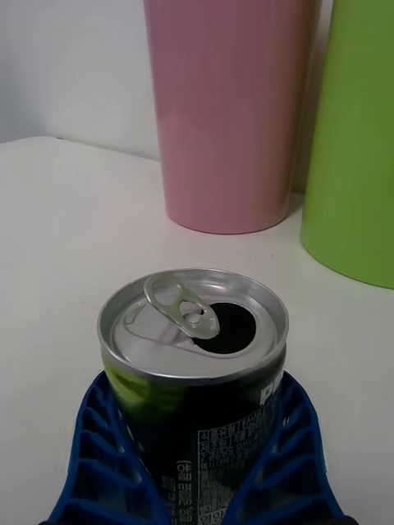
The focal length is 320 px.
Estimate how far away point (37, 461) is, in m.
0.155
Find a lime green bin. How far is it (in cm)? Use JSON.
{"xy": [349, 203], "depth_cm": 24.1}
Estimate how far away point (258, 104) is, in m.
0.262
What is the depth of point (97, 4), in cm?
46.9
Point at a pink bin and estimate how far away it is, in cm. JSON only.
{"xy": [229, 97], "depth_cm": 25.7}
